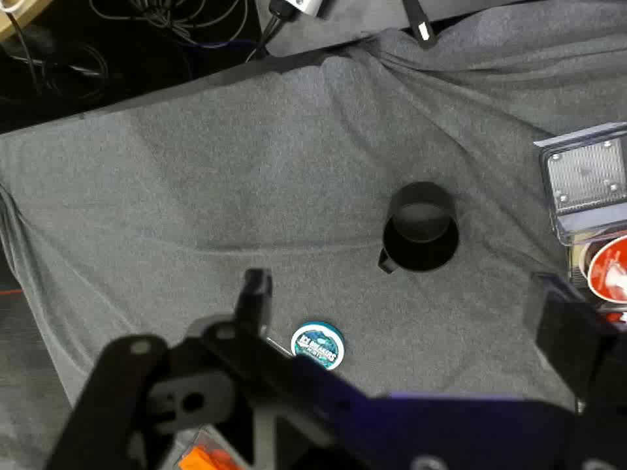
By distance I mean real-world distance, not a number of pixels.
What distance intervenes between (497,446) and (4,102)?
0.924 m

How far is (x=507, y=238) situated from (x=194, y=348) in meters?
0.550

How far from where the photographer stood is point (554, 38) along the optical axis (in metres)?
0.501

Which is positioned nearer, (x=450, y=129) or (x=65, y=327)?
(x=450, y=129)

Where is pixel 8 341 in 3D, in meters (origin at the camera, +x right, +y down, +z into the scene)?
(-1.241, 0.435, 1.949)

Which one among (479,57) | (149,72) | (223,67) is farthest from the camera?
(223,67)

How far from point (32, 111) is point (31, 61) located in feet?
0.259

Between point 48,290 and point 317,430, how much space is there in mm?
849

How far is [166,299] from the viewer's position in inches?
29.63

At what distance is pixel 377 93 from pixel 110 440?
0.545 metres

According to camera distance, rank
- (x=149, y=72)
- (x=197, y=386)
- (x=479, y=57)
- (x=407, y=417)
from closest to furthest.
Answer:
(x=407, y=417) < (x=197, y=386) < (x=479, y=57) < (x=149, y=72)

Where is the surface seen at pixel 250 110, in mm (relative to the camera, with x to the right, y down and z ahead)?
(-81, -160, 617)

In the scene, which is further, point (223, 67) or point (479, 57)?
point (223, 67)

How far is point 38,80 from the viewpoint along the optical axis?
2.684 feet

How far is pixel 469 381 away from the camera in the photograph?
0.680m

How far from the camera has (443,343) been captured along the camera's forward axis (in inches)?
26.33

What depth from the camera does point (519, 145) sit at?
0.558 metres

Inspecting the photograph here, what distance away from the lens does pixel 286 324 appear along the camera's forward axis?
0.718 m

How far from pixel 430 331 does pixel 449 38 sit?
37.7 cm

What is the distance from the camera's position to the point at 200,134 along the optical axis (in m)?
0.644

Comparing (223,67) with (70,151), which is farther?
(223,67)

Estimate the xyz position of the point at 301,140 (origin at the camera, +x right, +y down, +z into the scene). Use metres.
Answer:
(-0.015, -0.122, 0.615)

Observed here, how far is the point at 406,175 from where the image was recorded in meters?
0.599
